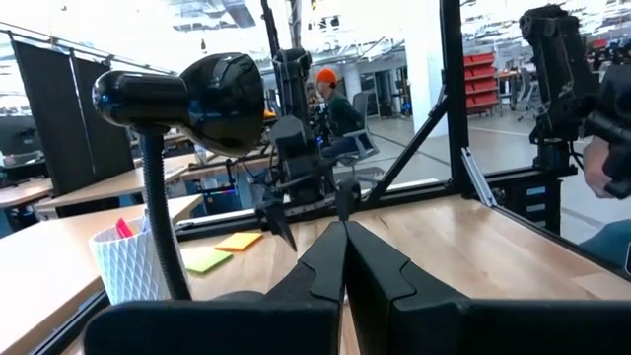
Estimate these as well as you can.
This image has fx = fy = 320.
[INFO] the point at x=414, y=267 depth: 7.2 centimetres
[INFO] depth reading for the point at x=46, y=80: 208.2 centimetres
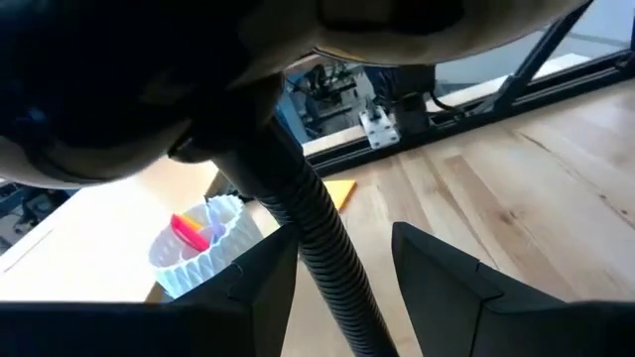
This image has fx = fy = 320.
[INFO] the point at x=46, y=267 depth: 75.7 centimetres
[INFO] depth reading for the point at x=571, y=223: 32.8 centimetres
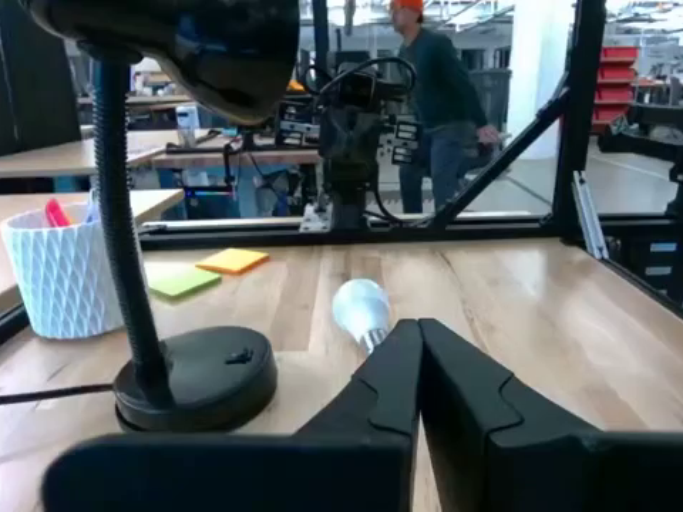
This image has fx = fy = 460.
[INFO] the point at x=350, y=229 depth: 76.1 centimetres
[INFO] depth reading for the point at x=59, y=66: 270.3 centimetres
